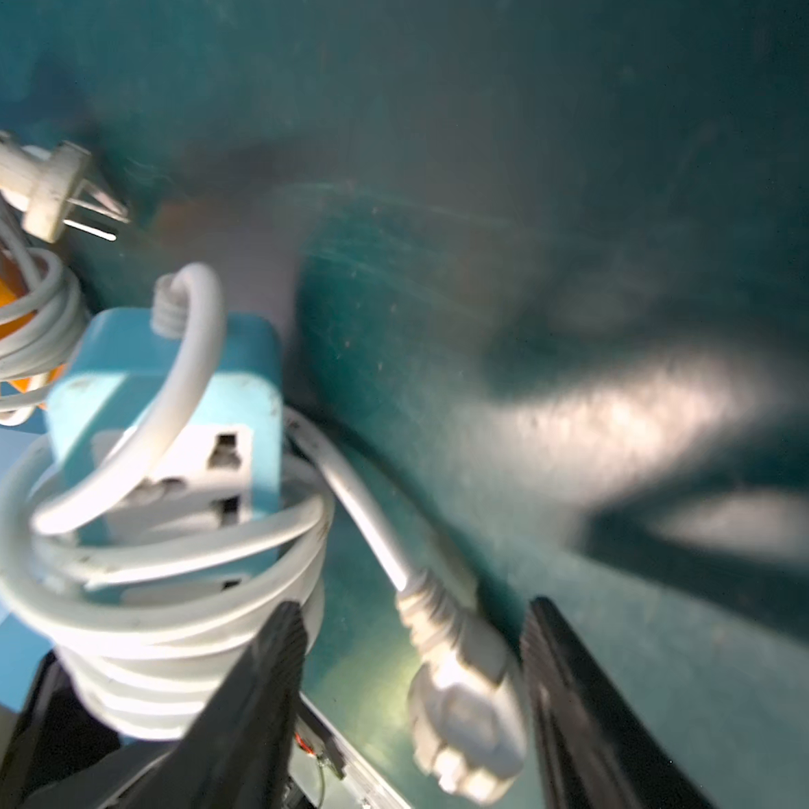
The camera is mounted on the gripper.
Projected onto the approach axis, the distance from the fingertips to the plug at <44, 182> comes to 10 cm.
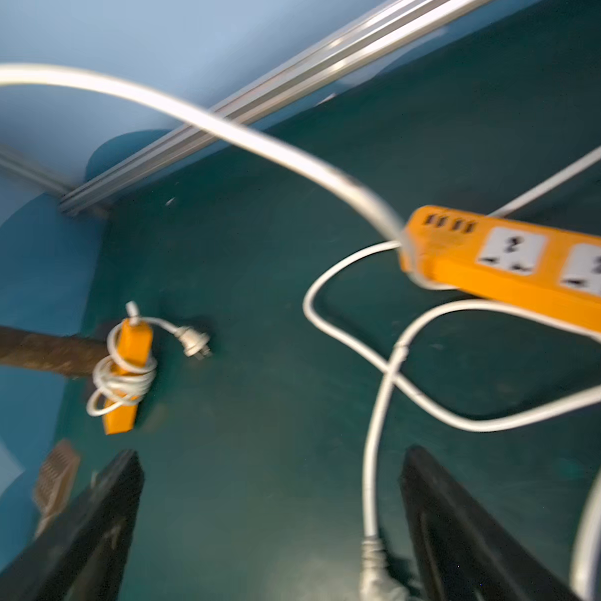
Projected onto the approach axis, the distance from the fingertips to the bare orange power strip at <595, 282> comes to 13 cm.
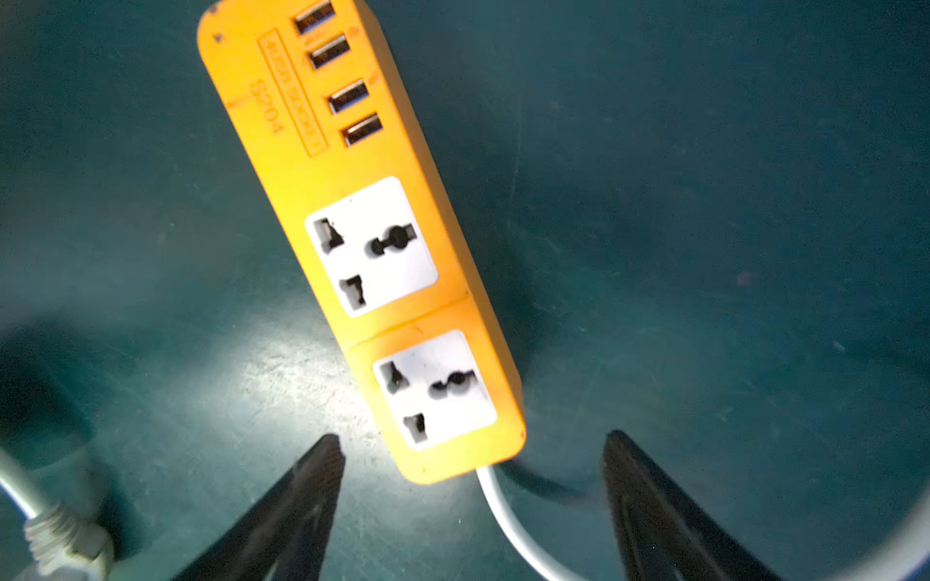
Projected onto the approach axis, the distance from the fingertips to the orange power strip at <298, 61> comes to 5 cm.
